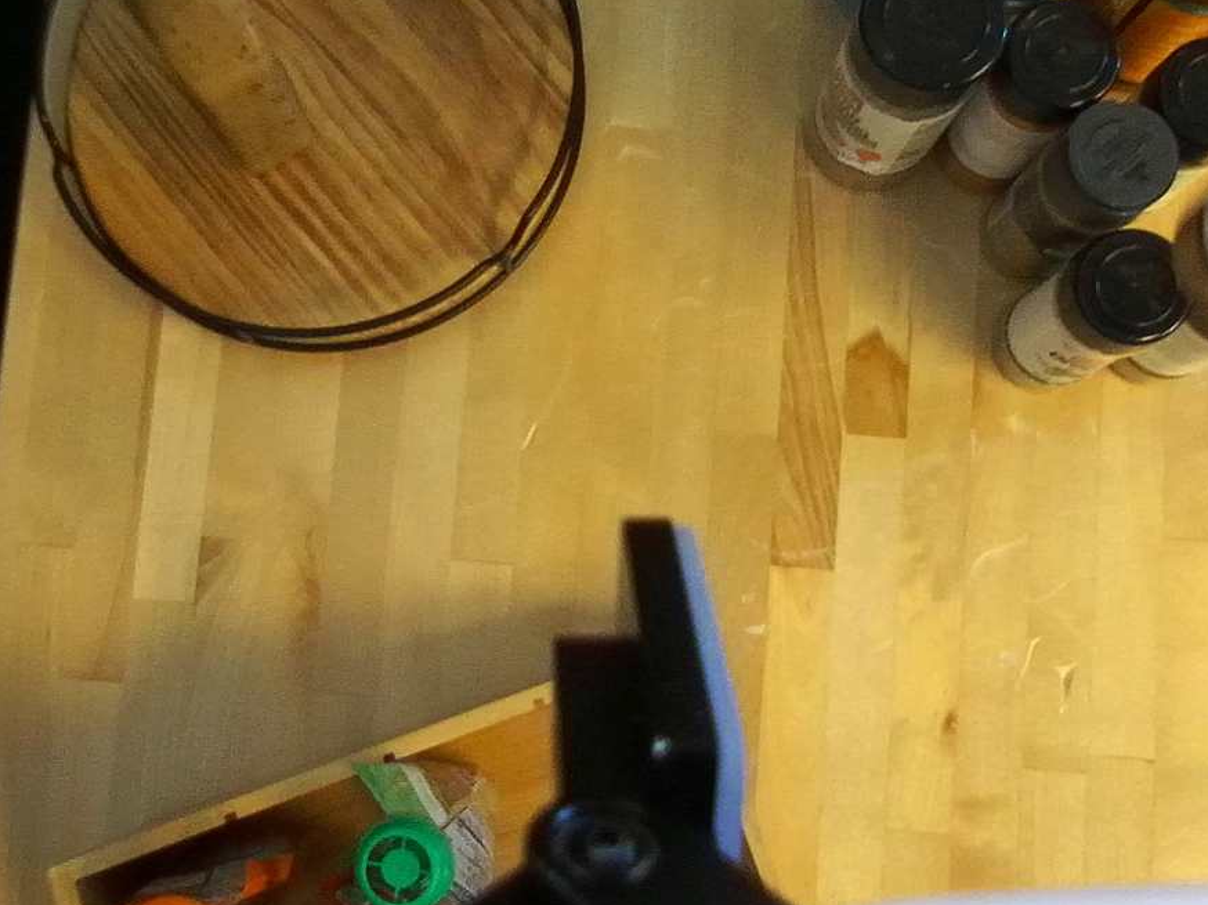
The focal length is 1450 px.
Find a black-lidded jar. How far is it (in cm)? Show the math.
Pixel: (1100, 174)
Opposite edges: (1038, 154), (1113, 229)
Size in pixels = √((1113 - 1038)² + (229 - 154)²) = 106 px
Real size ≈ 4.1 cm
Depth = focal length × real size / size in pixels = 1450 × 4.1 / 106 = 56.1 cm
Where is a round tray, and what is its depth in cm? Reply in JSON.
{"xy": [326, 253], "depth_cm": 64.0}
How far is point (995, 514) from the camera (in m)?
0.64
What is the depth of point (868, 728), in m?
0.63
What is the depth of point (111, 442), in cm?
66.0
